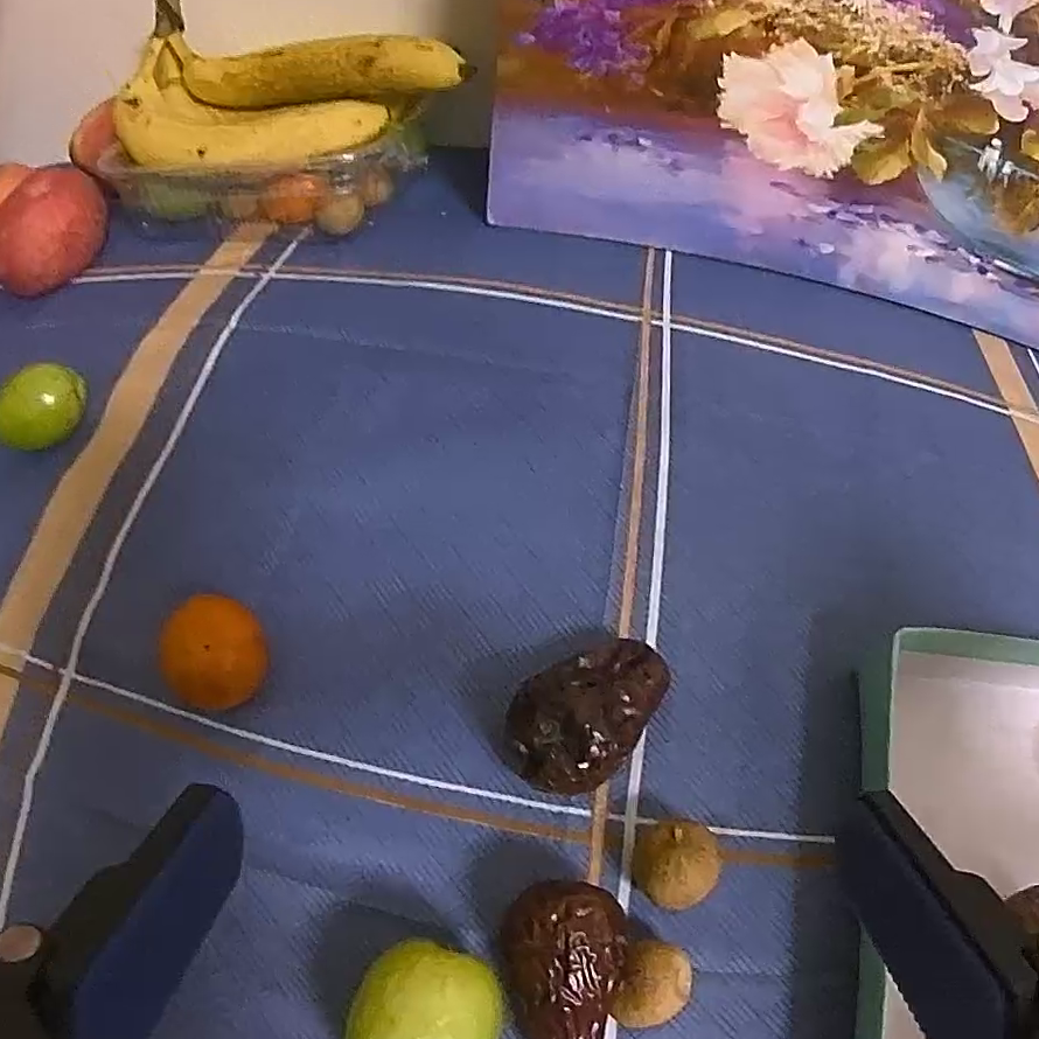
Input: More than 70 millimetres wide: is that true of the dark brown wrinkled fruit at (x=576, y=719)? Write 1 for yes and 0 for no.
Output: 0
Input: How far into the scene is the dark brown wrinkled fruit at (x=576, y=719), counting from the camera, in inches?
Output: 7.6
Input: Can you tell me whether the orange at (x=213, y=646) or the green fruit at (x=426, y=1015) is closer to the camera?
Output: green fruit
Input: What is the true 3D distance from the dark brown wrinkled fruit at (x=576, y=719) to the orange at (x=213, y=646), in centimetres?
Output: 11.0
